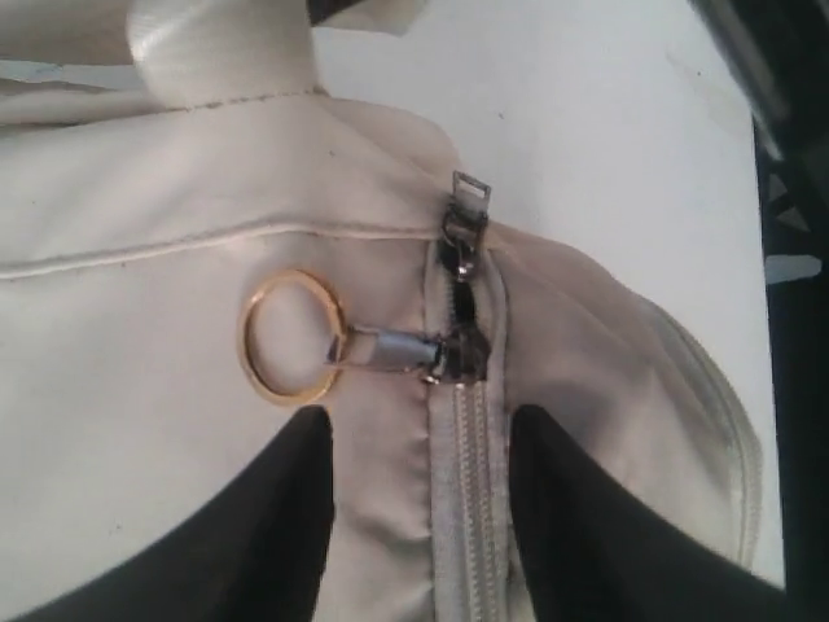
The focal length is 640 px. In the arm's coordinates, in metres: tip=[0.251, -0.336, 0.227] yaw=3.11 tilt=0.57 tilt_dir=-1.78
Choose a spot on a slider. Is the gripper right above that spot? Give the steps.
Slider: at (460, 357)
Where the gripper would land: (411, 447)
Gap right in the picture ≈ 0.009 m
Gap up in the picture ≈ 0.018 m
Picture right, in the arm's axes = (cos(yaw), sin(yaw)) = (cos(3.11), sin(3.11)) = (-1.000, 0.032)
Picture up, in the arm's axes = (-sin(yaw), cos(yaw)) = (-0.032, -1.000)
Move = gap right × picture right + gap up × picture up = 0.009 × (-1.000, 0.032) + 0.018 × (-0.032, -1.000) = (-0.010, -0.018) m
New position = tip + move = (0.251, -0.336) + (-0.010, -0.018) = (0.241, -0.354) m
Distance to move = √((-0.010)² + (-0.018)²) = 0.021 m
Lined up (within 0.02 m)? 0.021 ≥ 0.02, so no
